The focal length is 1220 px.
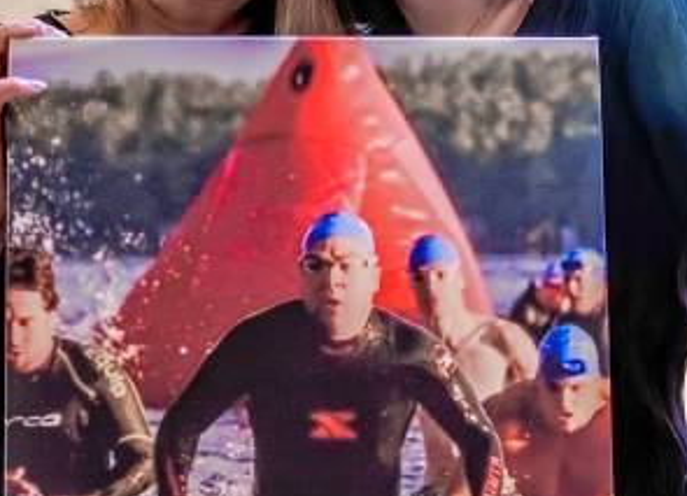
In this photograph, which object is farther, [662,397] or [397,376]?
[662,397]

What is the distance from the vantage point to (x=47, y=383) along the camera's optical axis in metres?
0.78

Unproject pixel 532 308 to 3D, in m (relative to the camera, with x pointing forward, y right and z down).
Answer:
(0.77, 0.12, 0.04)

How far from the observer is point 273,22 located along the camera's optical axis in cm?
103

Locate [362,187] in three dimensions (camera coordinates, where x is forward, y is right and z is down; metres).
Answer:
(0.77, 0.01, -0.04)

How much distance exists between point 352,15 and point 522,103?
274 millimetres

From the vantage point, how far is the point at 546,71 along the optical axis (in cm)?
77

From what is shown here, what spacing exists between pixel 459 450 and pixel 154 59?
31 centimetres

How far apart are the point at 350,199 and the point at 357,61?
0.09 metres

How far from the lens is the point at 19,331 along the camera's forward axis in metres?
0.77

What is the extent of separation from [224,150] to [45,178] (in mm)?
116

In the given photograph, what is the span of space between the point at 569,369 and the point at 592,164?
131 mm

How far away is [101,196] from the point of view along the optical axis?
776 millimetres

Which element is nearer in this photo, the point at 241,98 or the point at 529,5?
the point at 241,98

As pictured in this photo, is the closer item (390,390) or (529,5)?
(390,390)

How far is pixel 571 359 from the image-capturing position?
772 millimetres

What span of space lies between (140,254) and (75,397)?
0.10 m

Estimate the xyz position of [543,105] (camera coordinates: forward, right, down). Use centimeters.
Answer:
(77, 13, -9)

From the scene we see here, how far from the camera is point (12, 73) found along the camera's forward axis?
0.78 metres

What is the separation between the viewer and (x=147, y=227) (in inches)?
30.6

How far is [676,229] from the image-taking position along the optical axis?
897 millimetres
